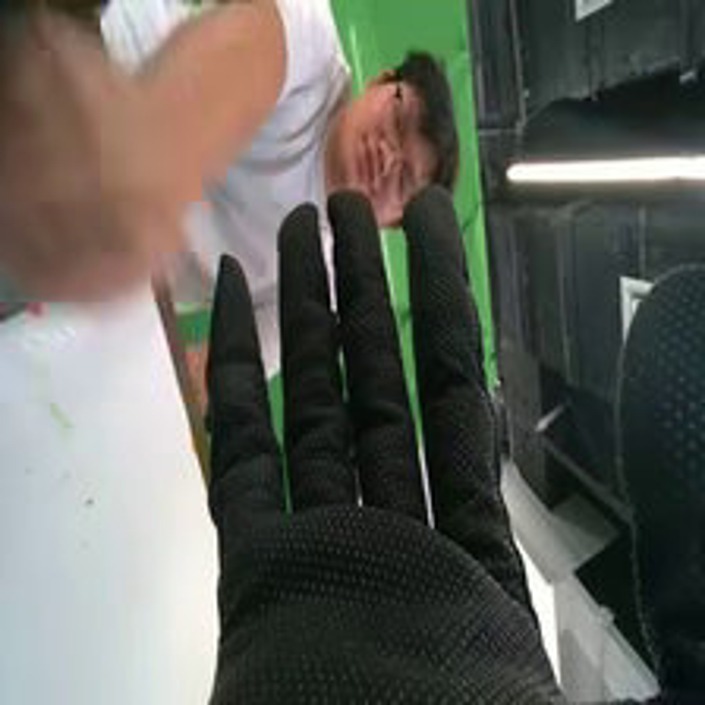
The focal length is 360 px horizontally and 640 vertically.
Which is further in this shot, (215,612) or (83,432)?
(215,612)

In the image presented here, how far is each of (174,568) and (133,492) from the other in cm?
7.1

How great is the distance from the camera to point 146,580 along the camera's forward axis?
302 millimetres

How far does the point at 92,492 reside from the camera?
256mm

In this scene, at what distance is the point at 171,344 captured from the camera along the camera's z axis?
44.1 centimetres

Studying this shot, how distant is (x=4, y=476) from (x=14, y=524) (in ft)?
0.05

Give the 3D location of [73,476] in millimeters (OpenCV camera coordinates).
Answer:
(-193, 49, 241)

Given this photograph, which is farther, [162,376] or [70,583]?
[162,376]

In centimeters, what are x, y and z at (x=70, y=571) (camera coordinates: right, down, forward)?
(-18.1, 7.9, 22.3)

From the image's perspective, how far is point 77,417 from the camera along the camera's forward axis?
0.25 m

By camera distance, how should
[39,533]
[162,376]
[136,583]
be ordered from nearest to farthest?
[39,533] < [136,583] < [162,376]

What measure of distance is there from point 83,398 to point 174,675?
16.2 cm

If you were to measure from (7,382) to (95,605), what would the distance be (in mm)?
98

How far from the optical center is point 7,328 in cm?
20.9

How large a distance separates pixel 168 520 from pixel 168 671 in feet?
0.27

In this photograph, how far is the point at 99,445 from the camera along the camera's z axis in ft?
0.89

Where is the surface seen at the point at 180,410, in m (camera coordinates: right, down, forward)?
(-0.214, 0.042, 0.432)

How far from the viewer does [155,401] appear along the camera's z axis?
0.37 meters

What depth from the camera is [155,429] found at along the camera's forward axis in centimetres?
36.2

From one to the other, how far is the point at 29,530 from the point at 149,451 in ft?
0.47

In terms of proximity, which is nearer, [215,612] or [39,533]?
[39,533]

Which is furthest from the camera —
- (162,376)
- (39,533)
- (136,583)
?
(162,376)

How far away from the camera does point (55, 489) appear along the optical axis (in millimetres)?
223
